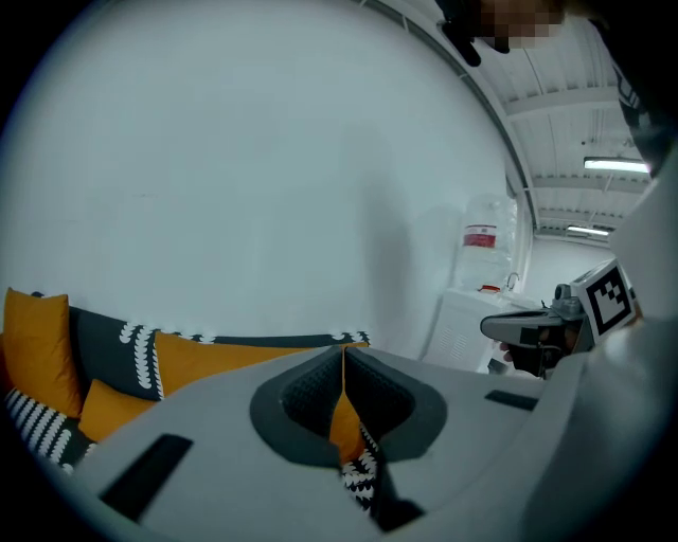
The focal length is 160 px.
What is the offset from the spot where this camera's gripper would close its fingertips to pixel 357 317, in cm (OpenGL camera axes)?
(5.0, -11.8, -44.9)

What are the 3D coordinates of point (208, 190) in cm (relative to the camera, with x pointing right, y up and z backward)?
(-33.8, 20.3, -30.9)

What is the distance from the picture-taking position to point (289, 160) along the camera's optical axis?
1.248 feet

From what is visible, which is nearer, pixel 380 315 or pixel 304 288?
pixel 304 288

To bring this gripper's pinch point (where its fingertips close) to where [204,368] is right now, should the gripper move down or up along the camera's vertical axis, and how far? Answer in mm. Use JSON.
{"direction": "down", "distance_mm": 153}

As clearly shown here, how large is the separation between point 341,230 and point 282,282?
0.234 m

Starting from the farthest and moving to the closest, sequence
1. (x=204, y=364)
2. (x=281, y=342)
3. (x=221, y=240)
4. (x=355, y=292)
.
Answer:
(x=355, y=292) → (x=281, y=342) → (x=221, y=240) → (x=204, y=364)

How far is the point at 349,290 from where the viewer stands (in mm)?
526

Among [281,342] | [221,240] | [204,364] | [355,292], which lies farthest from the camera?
[355,292]

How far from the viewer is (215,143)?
0.943ft

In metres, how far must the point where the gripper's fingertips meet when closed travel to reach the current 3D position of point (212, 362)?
0.347

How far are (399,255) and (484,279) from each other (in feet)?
1.405

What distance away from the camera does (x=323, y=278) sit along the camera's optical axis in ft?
1.579

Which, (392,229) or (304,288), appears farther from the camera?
(392,229)

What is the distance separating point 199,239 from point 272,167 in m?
0.268

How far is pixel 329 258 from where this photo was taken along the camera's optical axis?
0.479 m

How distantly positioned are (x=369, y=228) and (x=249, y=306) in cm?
44.0

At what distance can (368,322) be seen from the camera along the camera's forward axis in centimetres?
58.4

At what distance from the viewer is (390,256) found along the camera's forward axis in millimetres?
574

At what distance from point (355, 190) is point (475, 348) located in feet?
2.623

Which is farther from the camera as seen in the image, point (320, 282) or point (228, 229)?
point (320, 282)

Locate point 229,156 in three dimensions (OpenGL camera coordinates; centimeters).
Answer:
(-29.3, 29.7, -31.2)

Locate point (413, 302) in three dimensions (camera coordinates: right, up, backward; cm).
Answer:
(32.5, -14.7, -67.4)

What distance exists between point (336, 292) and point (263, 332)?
25.6 cm

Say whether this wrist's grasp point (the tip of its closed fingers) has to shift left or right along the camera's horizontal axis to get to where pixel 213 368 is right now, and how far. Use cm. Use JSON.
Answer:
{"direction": "left", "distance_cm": 27.5}

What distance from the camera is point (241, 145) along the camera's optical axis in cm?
31.8

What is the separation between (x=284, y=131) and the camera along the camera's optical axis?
355 millimetres
